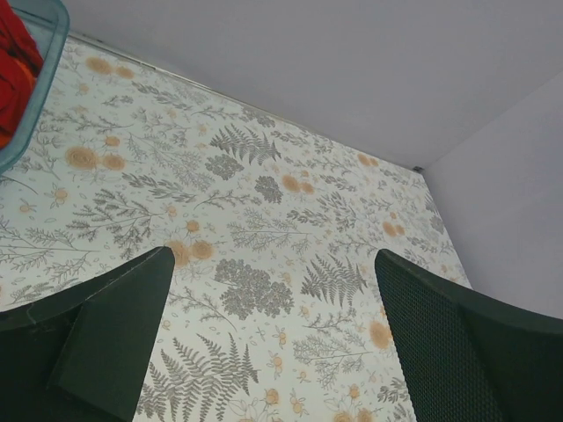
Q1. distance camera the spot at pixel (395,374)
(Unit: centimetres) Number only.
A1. 55.5

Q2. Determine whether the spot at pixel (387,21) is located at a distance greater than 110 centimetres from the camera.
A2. No.

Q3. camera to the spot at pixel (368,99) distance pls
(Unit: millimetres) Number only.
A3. 799

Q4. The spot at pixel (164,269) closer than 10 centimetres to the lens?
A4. No.

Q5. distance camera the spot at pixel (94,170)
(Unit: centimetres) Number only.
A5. 46.3

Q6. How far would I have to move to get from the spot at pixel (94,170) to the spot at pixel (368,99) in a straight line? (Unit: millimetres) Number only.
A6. 606

